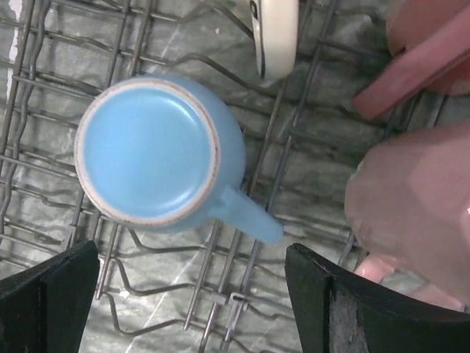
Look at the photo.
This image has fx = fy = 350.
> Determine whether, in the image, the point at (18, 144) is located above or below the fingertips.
above
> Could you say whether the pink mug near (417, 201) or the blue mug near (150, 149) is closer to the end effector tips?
blue mug
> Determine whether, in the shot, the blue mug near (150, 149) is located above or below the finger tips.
above
